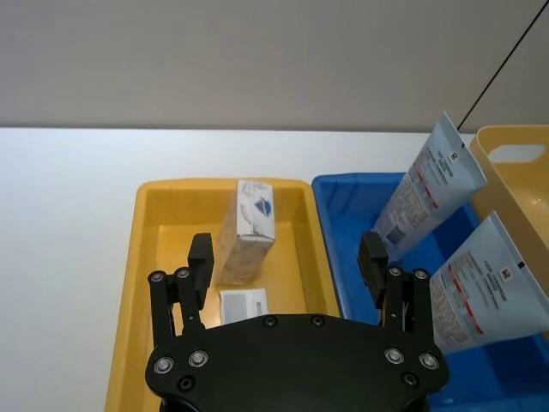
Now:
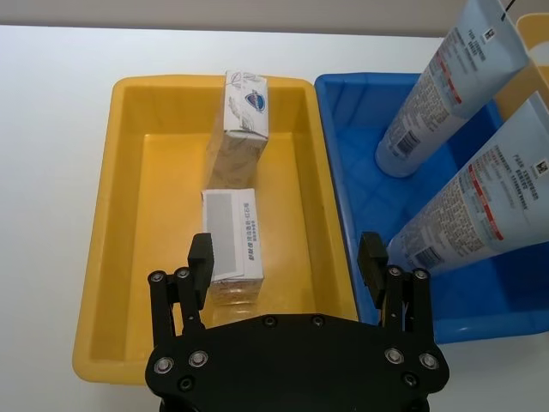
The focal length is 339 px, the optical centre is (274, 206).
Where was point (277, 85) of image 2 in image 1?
[279, 186]
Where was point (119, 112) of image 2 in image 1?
[142, 212]
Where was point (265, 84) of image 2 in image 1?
[271, 190]
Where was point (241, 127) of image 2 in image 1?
[252, 231]
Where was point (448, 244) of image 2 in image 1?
[437, 334]
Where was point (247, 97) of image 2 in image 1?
[256, 204]
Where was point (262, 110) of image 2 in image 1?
[269, 215]
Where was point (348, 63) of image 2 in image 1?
[339, 156]
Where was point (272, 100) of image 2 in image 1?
[275, 200]
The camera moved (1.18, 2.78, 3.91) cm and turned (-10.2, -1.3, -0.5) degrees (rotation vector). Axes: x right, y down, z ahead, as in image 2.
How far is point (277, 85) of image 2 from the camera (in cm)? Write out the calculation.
In image 1: (279, 186)
Lens distortion: small
Corrected for the turn = (279, 186) rotated by (10.2, 1.3, 0.5) degrees = (287, 124)
Disparity in y = 124 - 85 = 39 px
Pixels from centre = 124 - 206 = -82 px
Depth = (focal length * move down - pixels from centre * move ahead) / disparity = (339 * 2.78 - (-82) * 3.91) / 39 = (942.42 - (-320.62)) / 39 = 1263.04 / 39 = 32.4 cm
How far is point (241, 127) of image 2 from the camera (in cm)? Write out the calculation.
In image 1: (252, 231)
Lens distortion: small
Corrected for the turn = (252, 231) rotated by (10.2, 1.3, 0.5) degrees = (260, 170)
Disparity in y = 170 - 127 = 43 px
Pixels from centre = 170 - 206 = -36 px
Depth = (focal length * move down - pixels from centre * move ahead) / disparity = (339 * 2.78 - (-36) * 3.91) / 43 = (942.42 - (-140.76)) / 43 = 1083.18 / 43 = 25.2 cm
